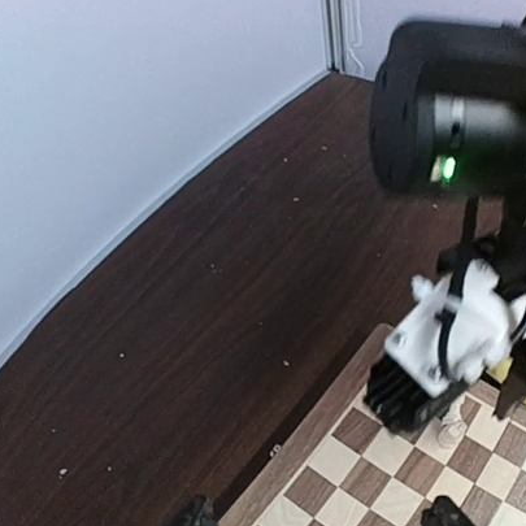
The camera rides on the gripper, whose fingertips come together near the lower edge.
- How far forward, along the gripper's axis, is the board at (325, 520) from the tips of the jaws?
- Roughly 13.8 centimeters.
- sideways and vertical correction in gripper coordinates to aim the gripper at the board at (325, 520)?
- 0.4 centimeters to the right; 19.1 centimeters down.
